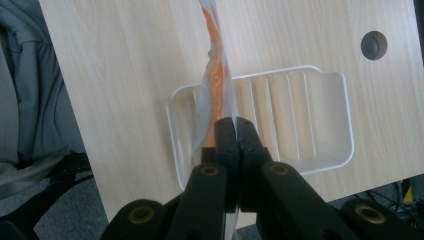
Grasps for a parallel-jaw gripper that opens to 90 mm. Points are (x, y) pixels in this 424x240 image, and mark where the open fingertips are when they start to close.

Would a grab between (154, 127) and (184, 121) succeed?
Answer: No

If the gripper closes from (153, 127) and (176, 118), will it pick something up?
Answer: No

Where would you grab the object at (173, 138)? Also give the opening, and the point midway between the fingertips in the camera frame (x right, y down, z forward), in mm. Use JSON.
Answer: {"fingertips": [[168, 153], [184, 150]], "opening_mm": 27, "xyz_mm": [-57, 52, 351]}

